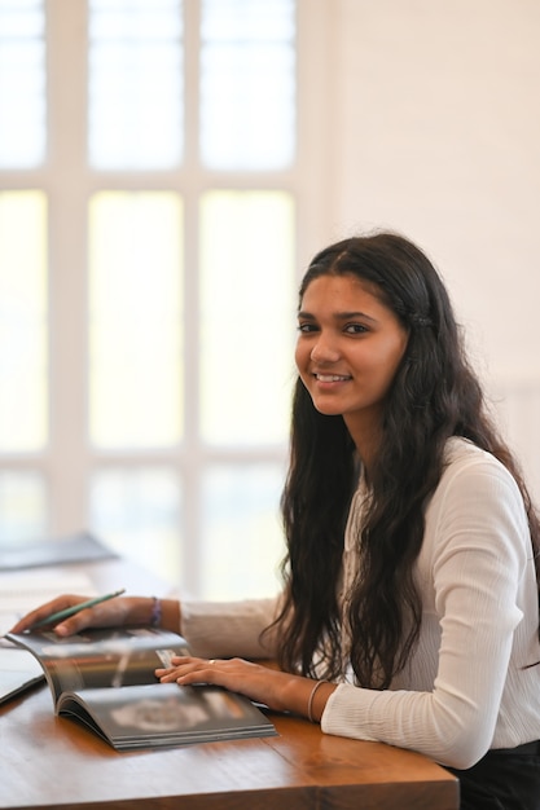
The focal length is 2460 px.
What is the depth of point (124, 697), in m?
2.520
